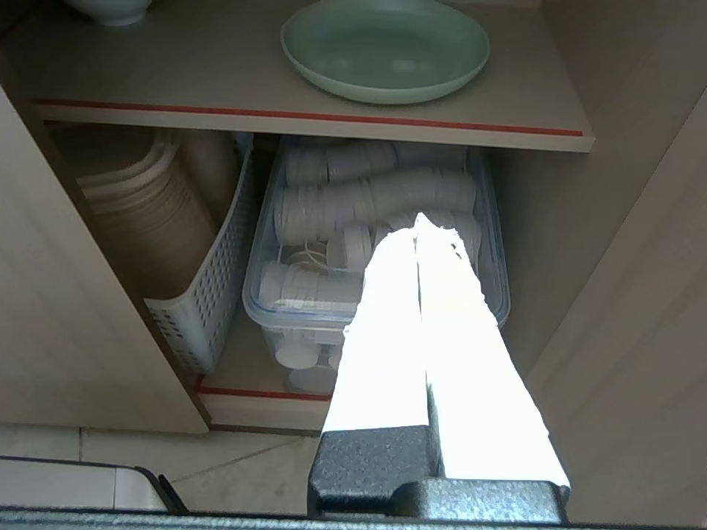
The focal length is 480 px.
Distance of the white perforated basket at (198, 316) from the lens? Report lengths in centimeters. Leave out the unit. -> 62.4
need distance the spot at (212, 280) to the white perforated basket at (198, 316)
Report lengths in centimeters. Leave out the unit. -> 5.1
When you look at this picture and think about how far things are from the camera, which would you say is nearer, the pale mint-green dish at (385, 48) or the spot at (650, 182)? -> spot at (650, 182)
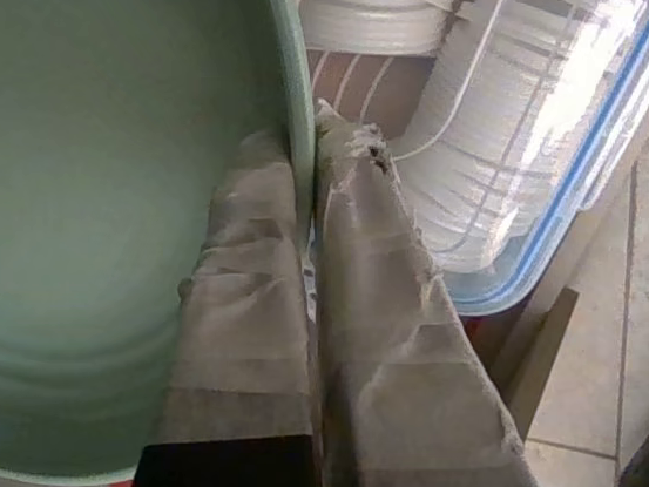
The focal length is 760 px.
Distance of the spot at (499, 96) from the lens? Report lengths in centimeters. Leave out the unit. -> 36.1
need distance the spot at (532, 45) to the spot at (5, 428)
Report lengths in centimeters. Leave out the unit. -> 27.4
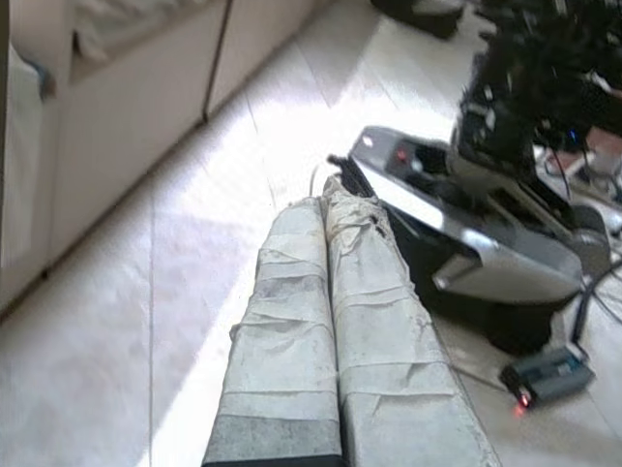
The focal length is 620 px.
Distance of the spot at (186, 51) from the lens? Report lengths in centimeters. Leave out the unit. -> 143.1
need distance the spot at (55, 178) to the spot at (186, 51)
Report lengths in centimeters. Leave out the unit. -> 50.3
